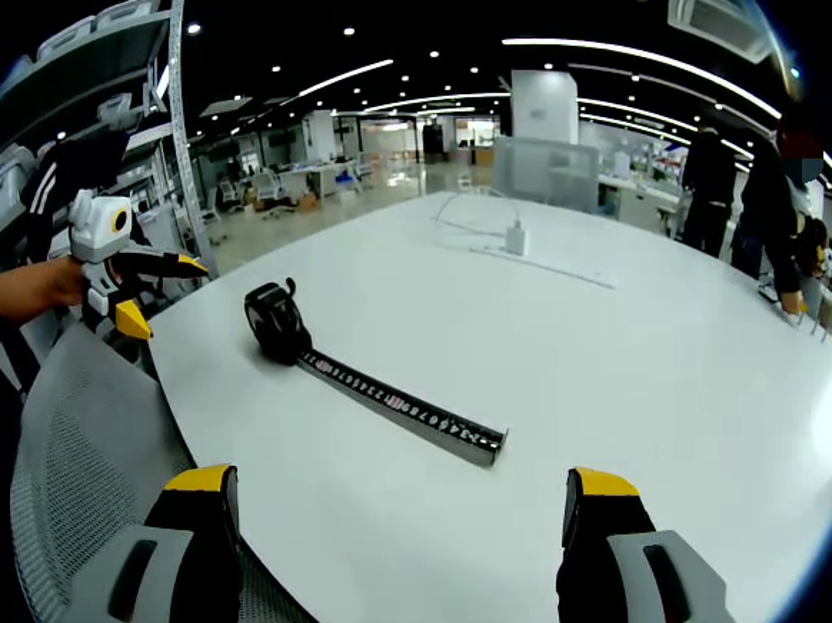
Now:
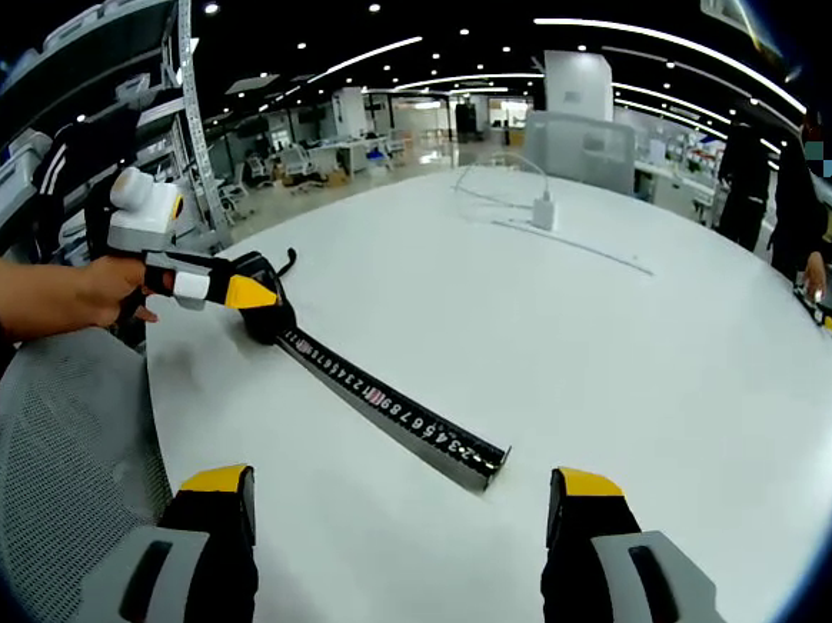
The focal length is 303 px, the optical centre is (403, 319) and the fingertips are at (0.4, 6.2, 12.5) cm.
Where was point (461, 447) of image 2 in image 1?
[470, 434]
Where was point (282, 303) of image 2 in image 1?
[299, 329]
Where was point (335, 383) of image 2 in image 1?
[358, 394]
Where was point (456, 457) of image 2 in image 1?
[468, 442]
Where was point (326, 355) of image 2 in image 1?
[347, 372]
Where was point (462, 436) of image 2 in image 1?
[470, 426]
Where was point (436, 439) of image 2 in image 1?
[450, 430]
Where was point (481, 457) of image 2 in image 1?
[486, 439]
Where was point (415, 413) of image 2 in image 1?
[430, 412]
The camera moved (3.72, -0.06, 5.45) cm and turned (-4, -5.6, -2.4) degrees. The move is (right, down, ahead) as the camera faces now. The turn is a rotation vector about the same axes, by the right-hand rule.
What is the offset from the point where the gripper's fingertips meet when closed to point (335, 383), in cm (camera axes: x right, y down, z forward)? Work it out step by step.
In image 1: (358, 394)
Lens distortion: small
Corrected for the turn = (358, 394) rotated by (4, 5.6, 2.4) degrees = (386, 370)
Parallax in x = 386 - 335 = 51 px
Pixels from centre = 386 - 403 = -17 px
Depth = (focal length · move right - pixels from centre · move ahead) / parallax = (303 · 3.72 - (-17) · 5.45) / 51 = (1127.16 - (-92.65)) / 51 = 1219.81 / 51 = 23.9 cm
Right of the camera ≈ -5.6 cm
Down from the camera ≈ 5.2 cm
From the fingertips = (right, down, depth) - fingertips = (-5.6, 5.2, 23.9) - (0.4, 6.2, 12.5) = (-6.0, -1.0, 11.4) cm
Between the fingers? no
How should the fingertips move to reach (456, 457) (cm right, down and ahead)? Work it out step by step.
In image 1: (468, 442)
Lens distortion: small
Corrected for the turn = (468, 442) rotated by (4, 5.6, 2.4) degrees = (493, 424)
Parallax in x = 493 - 456 = 37 px
Pixels from centre = 493 - 403 = 90 px
Depth = (focal length · move right - pixels from centre · move ahead) / parallax = (303 · 3.72 - 90 · 5.45) / 37 = (1127.16 - 490.5) / 37 = 636.66 / 37 = 17.2 cm
Right of the camera ≈ 3.3 cm
Down from the camera ≈ 8.6 cm
From the fingertips = (right, down, depth) - fingertips = (3.3, 8.6, 17.2) - (0.4, 6.2, 12.5) = (2.9, 2.4, 4.7) cm
Between the fingers? no
